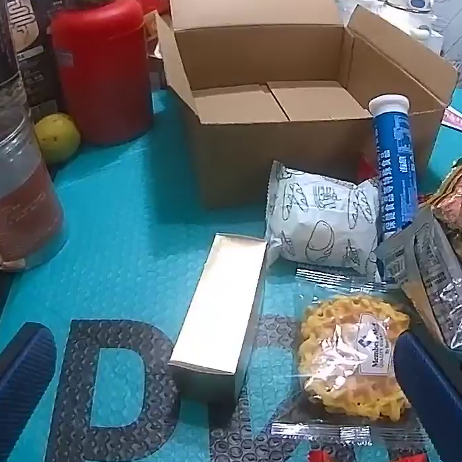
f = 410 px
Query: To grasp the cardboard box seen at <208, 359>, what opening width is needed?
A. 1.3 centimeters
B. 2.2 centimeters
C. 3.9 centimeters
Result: C.
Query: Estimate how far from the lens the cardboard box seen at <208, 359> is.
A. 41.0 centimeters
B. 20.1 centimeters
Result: B.
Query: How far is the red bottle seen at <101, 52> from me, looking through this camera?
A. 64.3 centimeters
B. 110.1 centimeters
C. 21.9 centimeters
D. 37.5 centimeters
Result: D.
